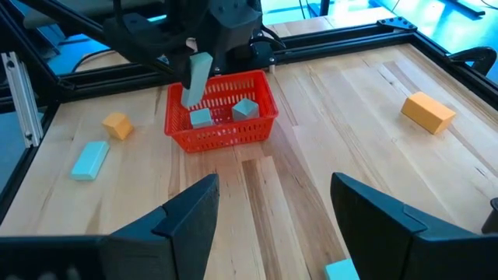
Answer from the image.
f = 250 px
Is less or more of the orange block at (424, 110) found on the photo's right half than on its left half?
More.
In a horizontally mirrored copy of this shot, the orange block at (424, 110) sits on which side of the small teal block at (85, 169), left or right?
Left.
